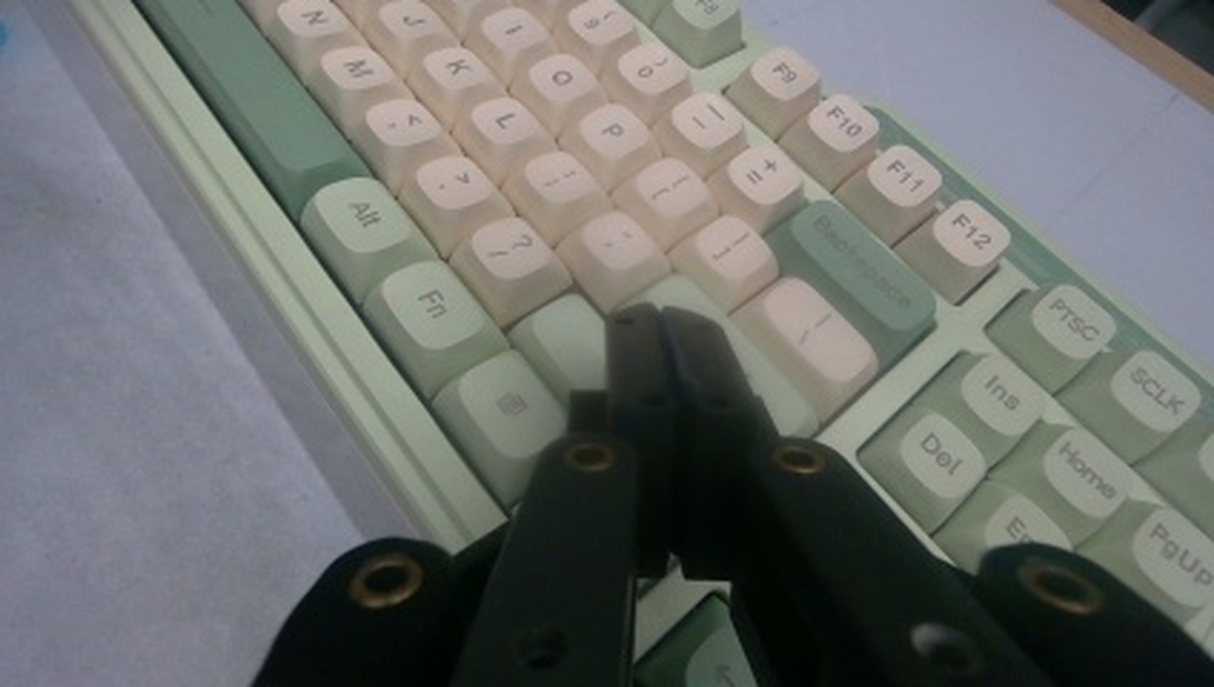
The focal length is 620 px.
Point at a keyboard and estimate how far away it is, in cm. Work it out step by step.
Position in the image: (482, 170)
Opposite edges: (217, 226), (1177, 349)
Span in the image = √((1177 - 217)² + (349 - 226)²) = 968 px
True span ≈ 20.6 cm
Distance from the camera = focal length × true span / span in the image = 620 × 20.6 / 968 = 13.2 cm
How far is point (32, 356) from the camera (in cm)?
11.7
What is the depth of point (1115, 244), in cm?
20.7
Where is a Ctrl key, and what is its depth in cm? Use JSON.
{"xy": [697, 656], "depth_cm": 7.5}
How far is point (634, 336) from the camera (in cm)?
9.1
